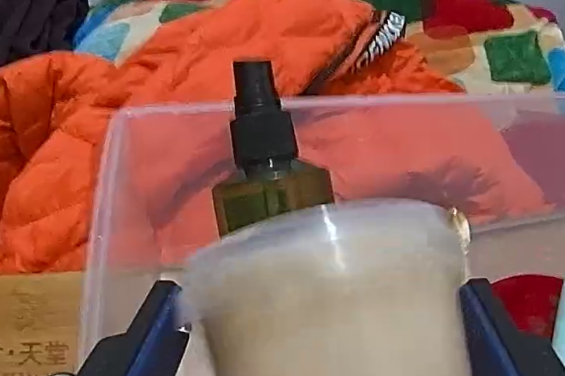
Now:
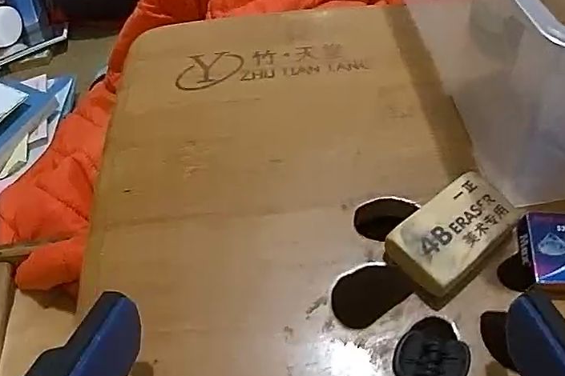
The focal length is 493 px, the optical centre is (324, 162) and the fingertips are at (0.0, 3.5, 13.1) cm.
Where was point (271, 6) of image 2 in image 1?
[45, 236]
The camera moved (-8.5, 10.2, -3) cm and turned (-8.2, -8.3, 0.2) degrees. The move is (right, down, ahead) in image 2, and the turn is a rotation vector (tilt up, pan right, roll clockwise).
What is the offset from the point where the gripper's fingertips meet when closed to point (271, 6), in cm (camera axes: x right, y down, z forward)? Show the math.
In image 1: (45, 236)
Lens distortion: too large to triangulate
Depth ≈ 28.8 cm
Right of the camera ≈ -3.2 cm
Down from the camera ≈ -9.5 cm
Offset = (right, down, depth) - fingertips = (-3.2, -9.5, 28.8) - (0.0, 3.5, 13.1) = (-3.2, -13.0, 15.7) cm
Between the fingers? no
